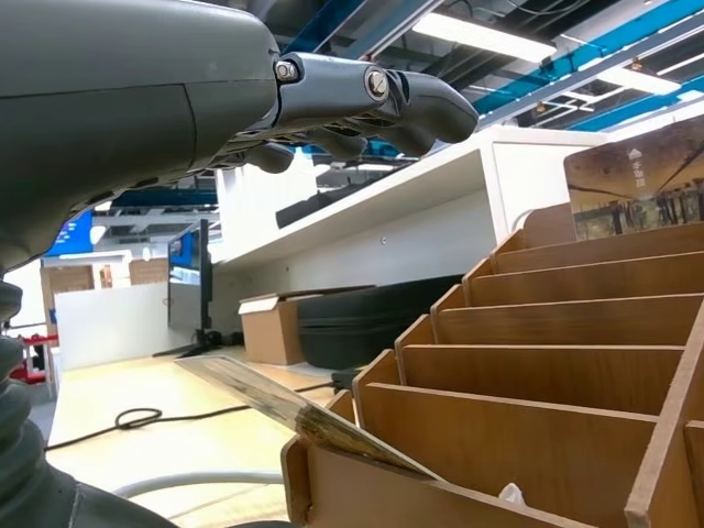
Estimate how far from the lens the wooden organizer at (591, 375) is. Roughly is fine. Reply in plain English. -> 14 centimeters from the camera.
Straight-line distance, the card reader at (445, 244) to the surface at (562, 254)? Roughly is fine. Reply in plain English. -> I'd need a view that shows the card reader, and this one doesn't.
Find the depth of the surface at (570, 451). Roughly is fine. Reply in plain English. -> Roughly 14 centimeters.
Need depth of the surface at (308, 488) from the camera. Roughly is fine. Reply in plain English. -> Depth: 16 centimeters.
